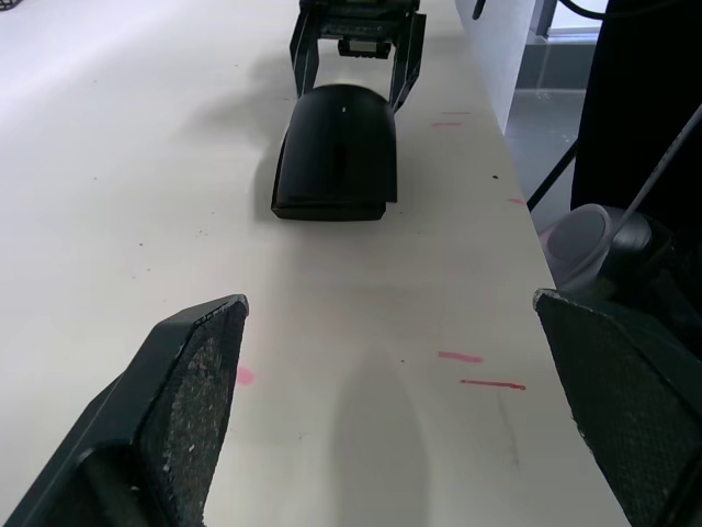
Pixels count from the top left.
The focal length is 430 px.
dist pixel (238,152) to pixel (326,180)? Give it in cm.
Approximately 10.3 cm
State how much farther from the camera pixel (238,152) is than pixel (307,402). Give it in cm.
Approximately 13.2 cm
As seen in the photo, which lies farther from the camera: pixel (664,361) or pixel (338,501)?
Pixel (338,501)
